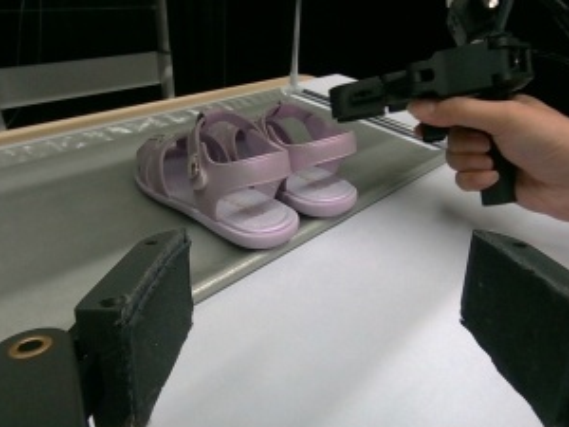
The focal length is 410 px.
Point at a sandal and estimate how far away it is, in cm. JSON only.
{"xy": [213, 171], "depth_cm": 25.9}
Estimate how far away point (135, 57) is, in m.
1.740
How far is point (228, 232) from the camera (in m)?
0.274
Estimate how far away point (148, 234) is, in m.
0.294
